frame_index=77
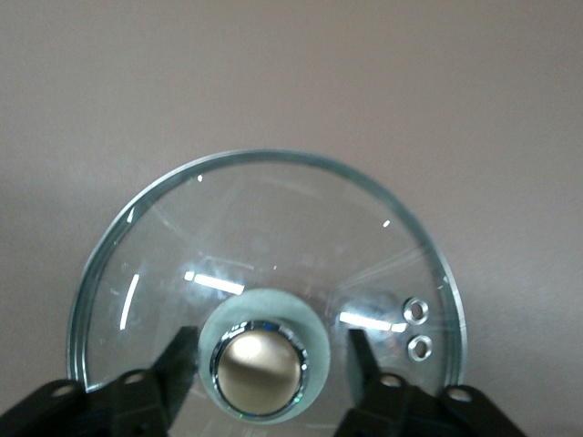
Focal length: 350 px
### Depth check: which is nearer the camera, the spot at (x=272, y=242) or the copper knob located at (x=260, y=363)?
The copper knob located at (x=260, y=363)

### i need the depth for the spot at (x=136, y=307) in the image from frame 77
Roughly 220 mm

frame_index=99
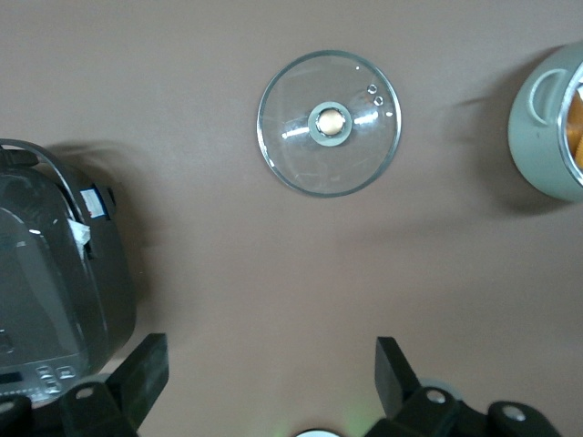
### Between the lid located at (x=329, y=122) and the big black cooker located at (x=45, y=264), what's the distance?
Roughly 448 mm

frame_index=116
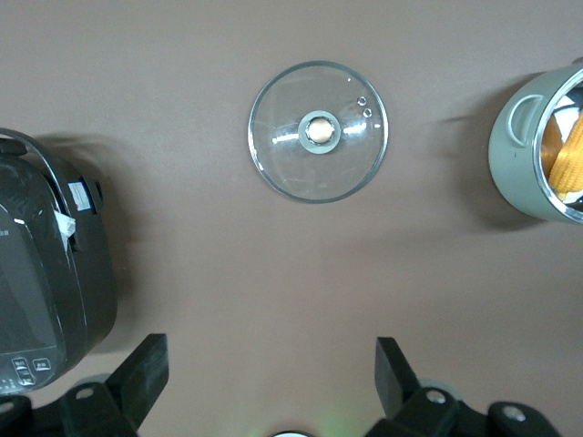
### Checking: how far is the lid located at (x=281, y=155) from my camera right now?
Roughly 621 mm

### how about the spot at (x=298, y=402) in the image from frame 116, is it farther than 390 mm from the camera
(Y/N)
Y

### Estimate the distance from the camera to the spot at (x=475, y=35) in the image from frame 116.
Roughly 587 mm

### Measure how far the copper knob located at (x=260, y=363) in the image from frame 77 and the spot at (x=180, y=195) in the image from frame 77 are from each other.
Roughly 121 mm

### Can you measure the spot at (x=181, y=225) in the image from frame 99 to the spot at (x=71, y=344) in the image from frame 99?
Roughly 247 mm

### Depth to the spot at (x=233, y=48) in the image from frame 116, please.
Roughly 591 mm

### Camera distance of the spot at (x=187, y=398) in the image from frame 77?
Roughly 216 mm

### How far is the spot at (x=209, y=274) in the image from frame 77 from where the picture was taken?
Roughly 222 mm

